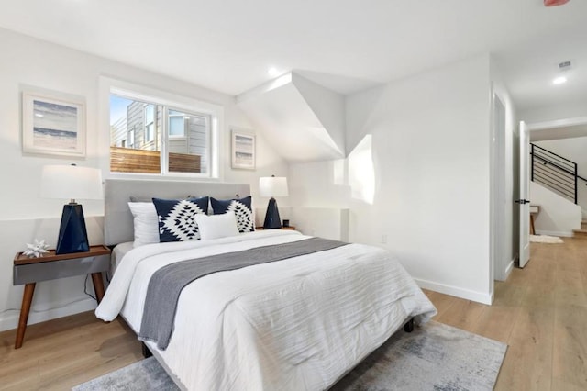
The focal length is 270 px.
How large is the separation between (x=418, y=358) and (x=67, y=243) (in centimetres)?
278

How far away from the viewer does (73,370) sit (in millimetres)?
1757

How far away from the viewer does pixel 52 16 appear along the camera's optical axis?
84.7 inches

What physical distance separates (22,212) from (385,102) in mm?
3942

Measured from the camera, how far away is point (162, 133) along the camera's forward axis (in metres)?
3.41

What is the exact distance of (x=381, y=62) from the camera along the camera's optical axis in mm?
2947

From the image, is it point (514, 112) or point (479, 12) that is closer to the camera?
point (479, 12)

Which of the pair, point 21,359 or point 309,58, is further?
point 309,58

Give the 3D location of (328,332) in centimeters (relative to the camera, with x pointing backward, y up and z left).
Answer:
(-147, -73, -19)

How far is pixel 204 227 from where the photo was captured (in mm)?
2586

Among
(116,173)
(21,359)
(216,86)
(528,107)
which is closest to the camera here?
(21,359)

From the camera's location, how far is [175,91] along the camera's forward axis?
333cm

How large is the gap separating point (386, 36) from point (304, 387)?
2.68 metres

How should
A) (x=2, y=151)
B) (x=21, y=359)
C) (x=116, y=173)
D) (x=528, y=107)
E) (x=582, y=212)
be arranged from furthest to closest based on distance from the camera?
(x=582, y=212)
(x=528, y=107)
(x=116, y=173)
(x=2, y=151)
(x=21, y=359)

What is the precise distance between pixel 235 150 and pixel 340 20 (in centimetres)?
222

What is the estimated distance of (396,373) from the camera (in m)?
1.69

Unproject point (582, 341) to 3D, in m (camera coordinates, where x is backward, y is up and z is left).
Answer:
(-2.06, -1.09, -2.16)

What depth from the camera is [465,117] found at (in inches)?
113

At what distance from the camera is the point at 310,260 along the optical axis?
1.90 metres

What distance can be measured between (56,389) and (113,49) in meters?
2.75

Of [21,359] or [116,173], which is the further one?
[116,173]

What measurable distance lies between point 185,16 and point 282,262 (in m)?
2.02

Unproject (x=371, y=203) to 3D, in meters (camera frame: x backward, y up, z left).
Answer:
(-3.71, -0.11, -1.05)
